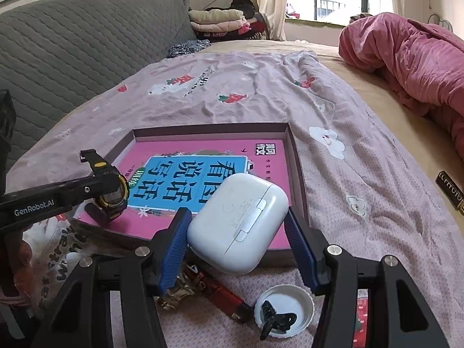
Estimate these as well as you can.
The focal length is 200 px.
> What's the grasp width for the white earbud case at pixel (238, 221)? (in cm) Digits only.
4.1
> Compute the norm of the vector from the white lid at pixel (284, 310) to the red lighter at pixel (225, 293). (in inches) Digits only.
2.1
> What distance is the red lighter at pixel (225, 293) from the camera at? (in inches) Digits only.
5.9
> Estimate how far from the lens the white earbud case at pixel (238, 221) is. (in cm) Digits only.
9.9
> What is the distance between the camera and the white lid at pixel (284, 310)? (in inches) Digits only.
5.2
